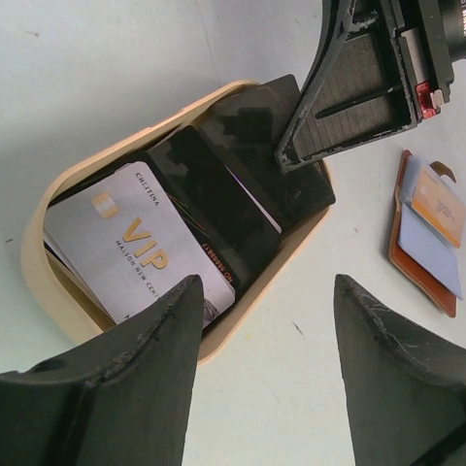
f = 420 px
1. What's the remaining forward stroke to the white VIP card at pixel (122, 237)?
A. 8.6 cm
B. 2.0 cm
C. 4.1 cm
C.
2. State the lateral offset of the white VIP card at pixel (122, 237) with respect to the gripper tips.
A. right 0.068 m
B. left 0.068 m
B.
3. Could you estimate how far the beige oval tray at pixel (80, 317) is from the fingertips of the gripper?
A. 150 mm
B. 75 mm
B.
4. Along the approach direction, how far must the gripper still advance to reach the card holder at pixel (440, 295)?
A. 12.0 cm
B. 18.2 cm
A.
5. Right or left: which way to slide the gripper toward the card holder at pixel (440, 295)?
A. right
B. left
A.
